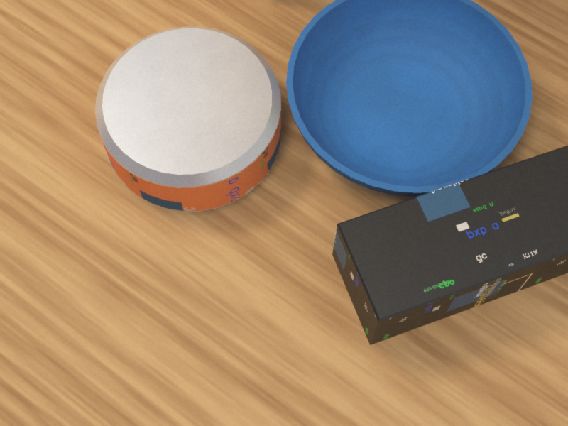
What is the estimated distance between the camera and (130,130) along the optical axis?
38.0cm

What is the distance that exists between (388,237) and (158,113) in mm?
117

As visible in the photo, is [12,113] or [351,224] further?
[12,113]

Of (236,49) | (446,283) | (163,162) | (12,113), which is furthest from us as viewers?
(12,113)

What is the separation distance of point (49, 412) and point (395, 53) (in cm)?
23.8

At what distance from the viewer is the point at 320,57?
0.42 metres

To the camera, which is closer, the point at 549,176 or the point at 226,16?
the point at 549,176

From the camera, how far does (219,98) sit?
15.21 inches

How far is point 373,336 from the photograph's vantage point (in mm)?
362

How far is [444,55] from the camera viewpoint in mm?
427

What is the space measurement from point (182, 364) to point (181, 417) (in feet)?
0.07

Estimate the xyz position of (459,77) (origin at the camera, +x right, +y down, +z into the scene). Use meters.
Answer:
(0.087, -0.067, 0.424)

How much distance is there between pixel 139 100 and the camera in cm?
38.6

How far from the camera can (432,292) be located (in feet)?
1.14

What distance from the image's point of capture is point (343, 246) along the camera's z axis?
0.36 meters

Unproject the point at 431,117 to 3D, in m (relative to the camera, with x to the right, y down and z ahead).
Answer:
(0.072, -0.047, 0.418)

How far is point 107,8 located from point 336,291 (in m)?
0.20
